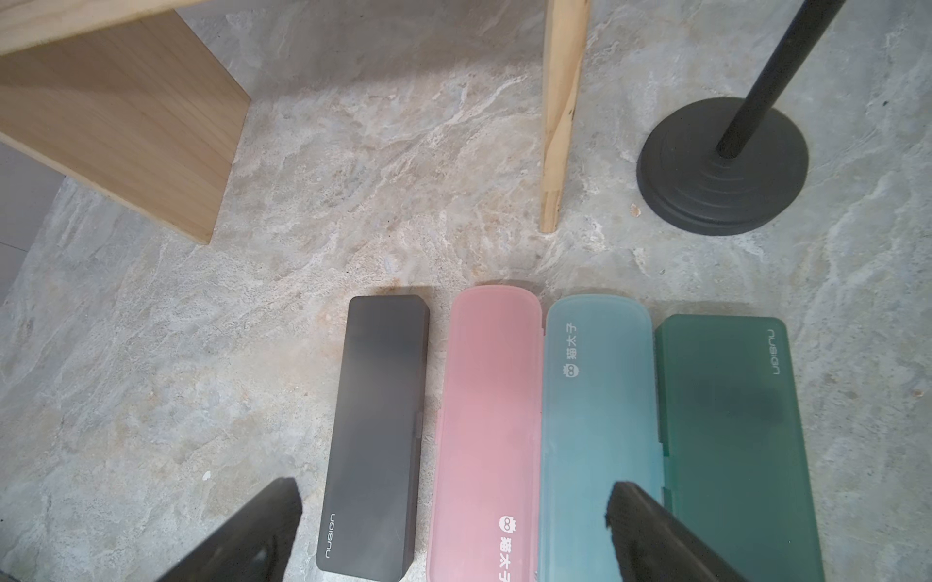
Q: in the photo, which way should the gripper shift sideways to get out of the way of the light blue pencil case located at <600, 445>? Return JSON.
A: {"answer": "left"}
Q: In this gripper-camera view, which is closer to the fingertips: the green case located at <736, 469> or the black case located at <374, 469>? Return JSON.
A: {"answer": "black case"}
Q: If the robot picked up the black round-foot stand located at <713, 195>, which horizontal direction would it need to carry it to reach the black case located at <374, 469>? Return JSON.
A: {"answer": "left"}
